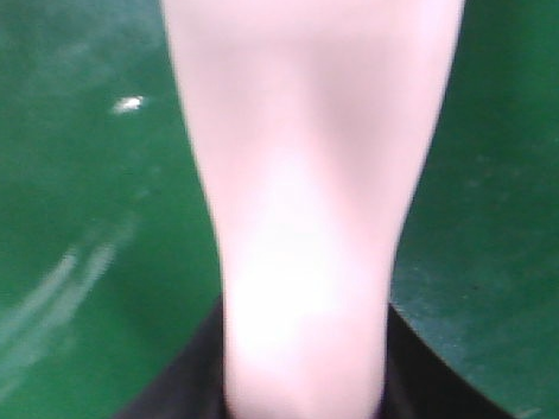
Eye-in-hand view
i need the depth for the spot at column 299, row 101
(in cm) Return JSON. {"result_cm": 8.2}
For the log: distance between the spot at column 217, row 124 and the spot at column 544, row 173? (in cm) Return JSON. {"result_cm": 9.1}
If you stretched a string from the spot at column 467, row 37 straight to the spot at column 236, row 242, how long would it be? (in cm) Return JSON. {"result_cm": 7.7}
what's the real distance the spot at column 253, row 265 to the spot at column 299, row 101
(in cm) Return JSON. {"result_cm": 2.5}
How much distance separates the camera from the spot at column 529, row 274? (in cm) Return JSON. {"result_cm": 15.4}
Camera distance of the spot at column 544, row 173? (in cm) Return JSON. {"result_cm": 14.2}
